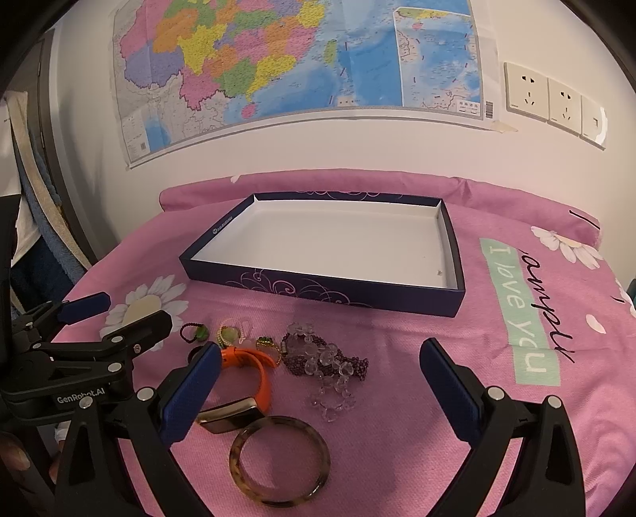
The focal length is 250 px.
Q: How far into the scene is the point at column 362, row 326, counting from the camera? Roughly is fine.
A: 19 cm
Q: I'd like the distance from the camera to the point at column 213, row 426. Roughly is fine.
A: 12 cm
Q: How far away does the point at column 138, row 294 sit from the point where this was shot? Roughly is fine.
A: 26 cm
